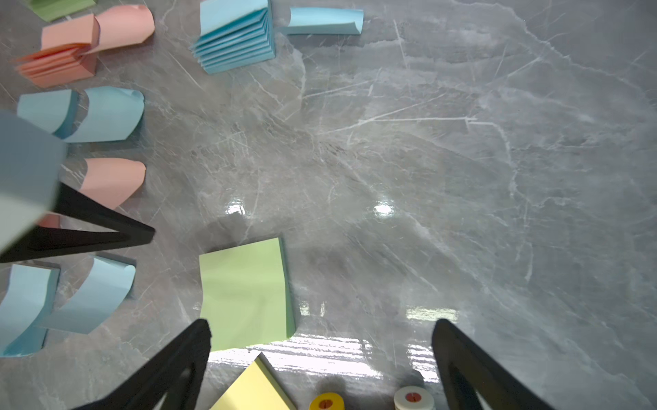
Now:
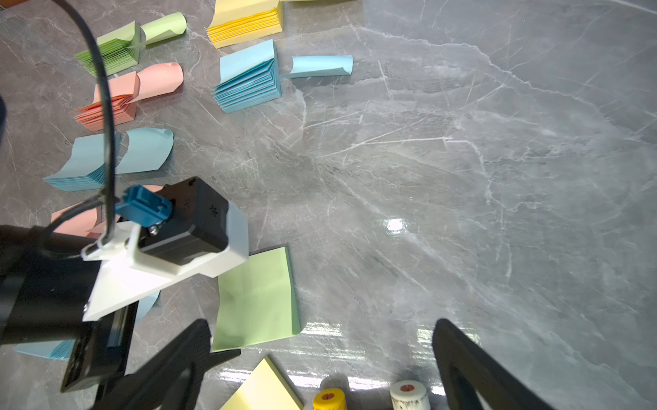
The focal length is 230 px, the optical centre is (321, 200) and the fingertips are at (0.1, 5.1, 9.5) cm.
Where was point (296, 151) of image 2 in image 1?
[293, 126]
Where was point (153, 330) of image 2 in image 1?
[126, 325]
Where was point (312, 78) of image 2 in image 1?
[313, 36]
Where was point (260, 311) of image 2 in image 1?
[250, 308]
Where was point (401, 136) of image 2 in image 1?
[417, 114]
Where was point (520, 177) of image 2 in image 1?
[549, 168]
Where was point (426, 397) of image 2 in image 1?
[434, 408]
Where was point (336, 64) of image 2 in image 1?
[343, 20]
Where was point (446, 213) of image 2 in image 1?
[464, 206]
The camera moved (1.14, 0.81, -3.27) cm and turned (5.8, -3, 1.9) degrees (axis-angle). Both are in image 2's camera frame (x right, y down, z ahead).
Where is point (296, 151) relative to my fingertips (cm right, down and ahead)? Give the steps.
In image 1: (293, 126)
Lens distortion: small
Corrected for the turn = (293, 126) rotated by (-5.8, 3, -1.9) degrees = (304, 152)
Shift in x = 304 - 296 = 8 px, too small to triangulate
Depth ≈ 26.5 cm
Right of the camera ≈ -2.8 cm
Down from the camera ≈ -5.2 cm
Offset = (right, down, depth) - fingertips = (-2.8, -5.2, 26.5) - (0.1, 5.1, 9.5) = (-2.9, -10.3, 17.0) cm
Between the fingers? no
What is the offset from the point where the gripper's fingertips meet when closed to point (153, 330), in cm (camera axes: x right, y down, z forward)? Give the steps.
In image 1: (126, 325)
Lens distortion: small
Corrected for the turn = (126, 325) rotated by (-5.8, 3, -1.9) degrees = (139, 357)
Shift in y = 357 - 330 = 27 px
Pixels from centre = 357 - 200 = 157 px
Depth = (focal length · move down - pixels from centre · move ahead) / shift = (230 · 0.81 - 157 · (-3.27)) / 27 = (186.3 - (-513.39)) / 27 = 699.69 / 27 = 25.9 cm
Right of the camera ≈ -19.0 cm
Down from the camera ≈ 13.8 cm
Offset = (right, down, depth) - fingertips = (-19.0, 13.8, 25.9) - (0.1, 5.1, 9.5) = (-19.1, 8.7, 16.4) cm
Between the fingers? no
